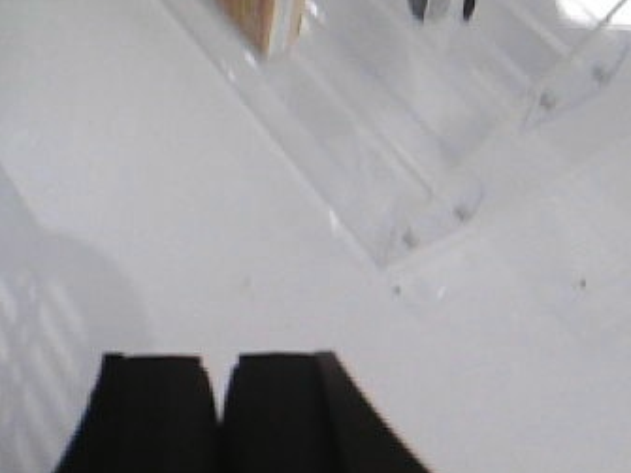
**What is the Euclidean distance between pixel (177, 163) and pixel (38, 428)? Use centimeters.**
14.9 centimeters.

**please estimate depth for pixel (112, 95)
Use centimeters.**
48.3 centimeters.

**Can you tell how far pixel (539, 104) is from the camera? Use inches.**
15.6 inches.

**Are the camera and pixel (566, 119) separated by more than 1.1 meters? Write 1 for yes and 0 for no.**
0

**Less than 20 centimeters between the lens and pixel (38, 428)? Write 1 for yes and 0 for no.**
0

